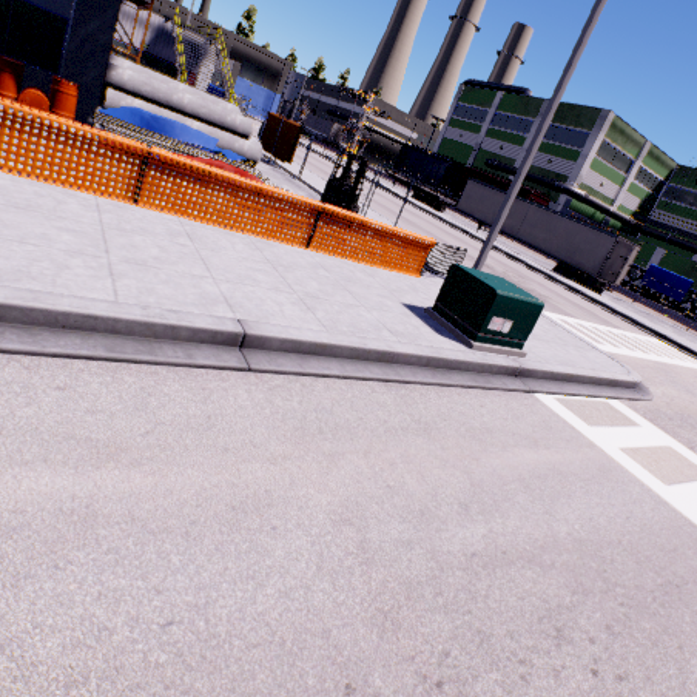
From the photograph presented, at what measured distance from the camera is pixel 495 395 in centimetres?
754

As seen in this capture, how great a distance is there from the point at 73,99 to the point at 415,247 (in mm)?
9893

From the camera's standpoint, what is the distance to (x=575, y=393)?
352 inches

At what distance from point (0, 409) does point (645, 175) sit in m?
63.8

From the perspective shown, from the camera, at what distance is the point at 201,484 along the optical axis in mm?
3824

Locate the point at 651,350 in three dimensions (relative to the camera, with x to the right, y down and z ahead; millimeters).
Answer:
(11497, 74, 17489)

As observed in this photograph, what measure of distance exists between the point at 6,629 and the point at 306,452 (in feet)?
7.76

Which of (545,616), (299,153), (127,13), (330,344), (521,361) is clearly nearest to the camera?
(545,616)

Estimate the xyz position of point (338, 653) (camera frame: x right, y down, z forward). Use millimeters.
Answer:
(-33, 1742, 2994)

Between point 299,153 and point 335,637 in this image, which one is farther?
point 299,153

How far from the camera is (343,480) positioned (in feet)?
14.5

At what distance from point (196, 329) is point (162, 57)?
36946 millimetres

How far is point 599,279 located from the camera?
93.9 ft

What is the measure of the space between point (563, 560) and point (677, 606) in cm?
116

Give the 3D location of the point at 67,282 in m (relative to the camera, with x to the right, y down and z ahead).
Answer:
(-2.80, -0.69, 5.33)

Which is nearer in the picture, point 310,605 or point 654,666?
point 310,605

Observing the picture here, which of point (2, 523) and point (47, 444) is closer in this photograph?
point (2, 523)

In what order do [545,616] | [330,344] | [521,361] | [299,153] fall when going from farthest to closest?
[299,153] > [521,361] > [330,344] > [545,616]

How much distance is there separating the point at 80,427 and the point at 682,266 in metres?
55.0

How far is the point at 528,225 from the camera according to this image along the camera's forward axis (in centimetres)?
3327

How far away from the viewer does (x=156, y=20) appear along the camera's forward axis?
109ft

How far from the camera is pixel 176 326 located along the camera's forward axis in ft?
17.6

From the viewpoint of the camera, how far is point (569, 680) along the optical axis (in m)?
3.31
